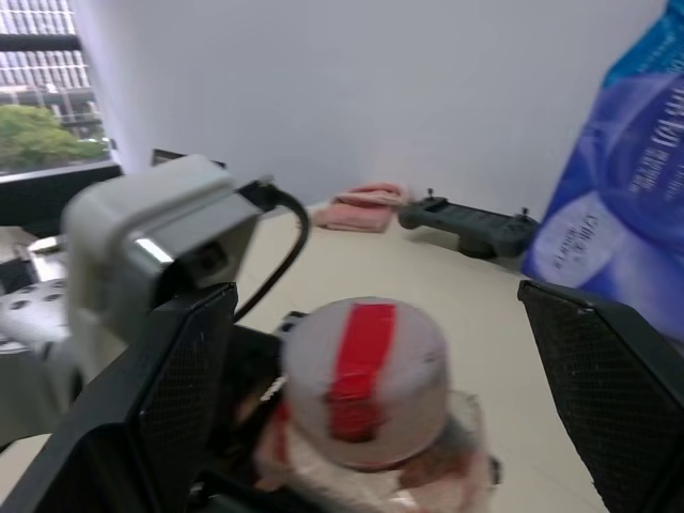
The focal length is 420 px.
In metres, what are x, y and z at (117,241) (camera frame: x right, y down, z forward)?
(-0.057, -0.005, 0.107)

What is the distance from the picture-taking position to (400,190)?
0.845m

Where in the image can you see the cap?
(363, 363)

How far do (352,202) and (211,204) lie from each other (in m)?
0.732

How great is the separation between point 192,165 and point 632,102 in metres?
0.530

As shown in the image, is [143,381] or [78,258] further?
[78,258]

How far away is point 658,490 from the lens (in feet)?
0.199

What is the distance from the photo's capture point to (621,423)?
0.219 ft

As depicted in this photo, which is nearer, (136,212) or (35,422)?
(136,212)

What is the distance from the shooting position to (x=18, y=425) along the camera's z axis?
189mm

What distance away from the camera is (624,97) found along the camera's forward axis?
1.556 ft

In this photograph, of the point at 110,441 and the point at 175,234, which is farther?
the point at 175,234

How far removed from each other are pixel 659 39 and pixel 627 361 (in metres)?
0.600

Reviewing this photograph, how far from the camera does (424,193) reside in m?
0.832

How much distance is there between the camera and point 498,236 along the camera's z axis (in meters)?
0.584

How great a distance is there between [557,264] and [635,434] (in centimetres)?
48.4

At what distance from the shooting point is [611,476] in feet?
0.228

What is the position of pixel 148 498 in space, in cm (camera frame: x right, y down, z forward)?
(-2.8, 3.6, 6.2)
